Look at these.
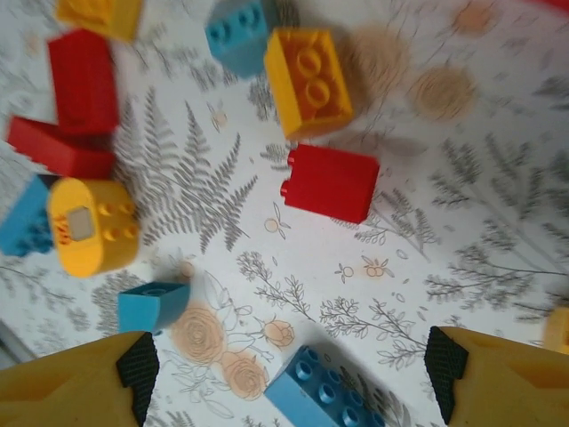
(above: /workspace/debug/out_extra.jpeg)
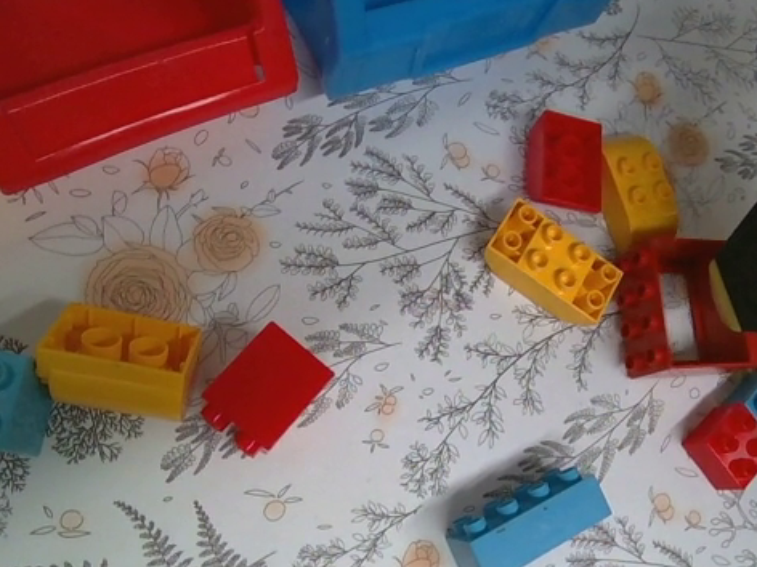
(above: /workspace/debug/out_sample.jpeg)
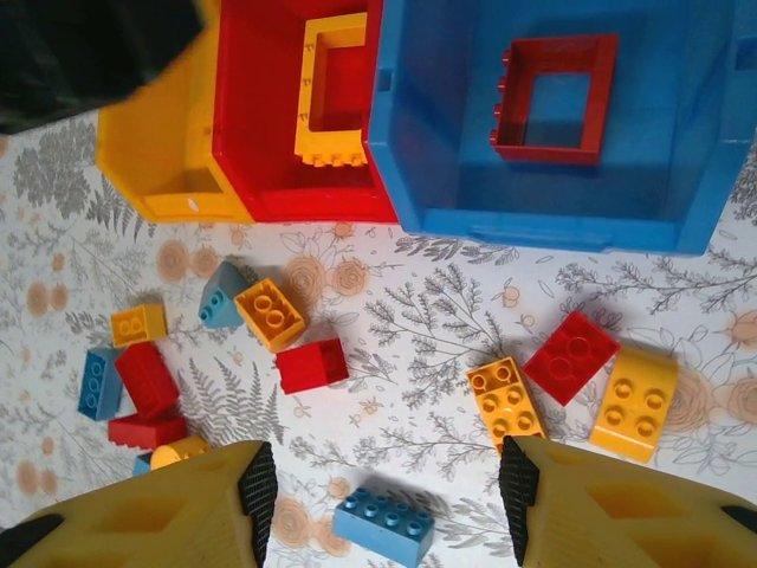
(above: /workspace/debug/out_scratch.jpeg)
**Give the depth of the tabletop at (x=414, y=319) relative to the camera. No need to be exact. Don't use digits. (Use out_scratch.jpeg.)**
thirty-three centimetres

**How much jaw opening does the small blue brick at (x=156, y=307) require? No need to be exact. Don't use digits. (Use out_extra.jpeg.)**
four centimetres

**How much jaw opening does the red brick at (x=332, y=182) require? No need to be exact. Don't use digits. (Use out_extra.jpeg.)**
four centimetres

